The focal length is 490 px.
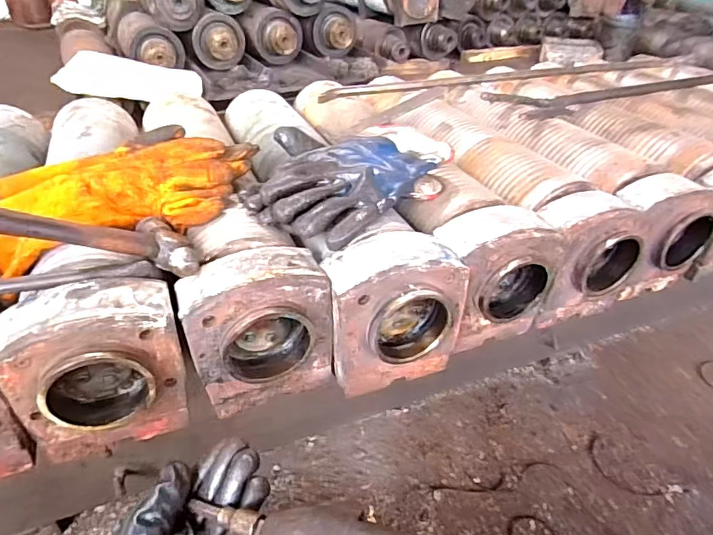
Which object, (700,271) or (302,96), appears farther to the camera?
(302,96)

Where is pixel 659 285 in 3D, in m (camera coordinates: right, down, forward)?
(0.513, 0.030, 0.849)

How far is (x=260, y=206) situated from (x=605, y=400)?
1.068m

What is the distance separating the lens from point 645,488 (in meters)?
1.047

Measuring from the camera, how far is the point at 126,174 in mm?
615

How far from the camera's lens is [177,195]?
591 millimetres

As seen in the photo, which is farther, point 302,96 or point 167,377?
point 302,96

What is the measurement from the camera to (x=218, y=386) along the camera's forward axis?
545mm

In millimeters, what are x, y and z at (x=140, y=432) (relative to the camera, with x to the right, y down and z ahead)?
(-248, 189, 547)

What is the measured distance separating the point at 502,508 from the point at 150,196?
862mm

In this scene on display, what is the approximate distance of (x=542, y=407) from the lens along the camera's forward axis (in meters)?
1.184

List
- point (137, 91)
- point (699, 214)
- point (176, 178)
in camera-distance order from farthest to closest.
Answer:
point (137, 91)
point (699, 214)
point (176, 178)

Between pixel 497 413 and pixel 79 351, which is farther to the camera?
pixel 497 413

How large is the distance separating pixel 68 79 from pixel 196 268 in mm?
2240

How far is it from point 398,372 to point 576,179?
39.2 centimetres

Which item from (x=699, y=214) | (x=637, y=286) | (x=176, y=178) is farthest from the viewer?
(x=637, y=286)

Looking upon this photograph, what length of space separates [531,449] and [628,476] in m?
0.204

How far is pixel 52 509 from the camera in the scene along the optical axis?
2.655ft

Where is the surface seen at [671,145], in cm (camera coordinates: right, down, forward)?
(56.8, -22.1, 90.4)

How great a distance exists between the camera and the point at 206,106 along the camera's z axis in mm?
940

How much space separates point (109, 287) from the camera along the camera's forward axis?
1.576 ft

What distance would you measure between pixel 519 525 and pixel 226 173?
33.02 inches

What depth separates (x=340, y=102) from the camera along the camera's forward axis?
970mm
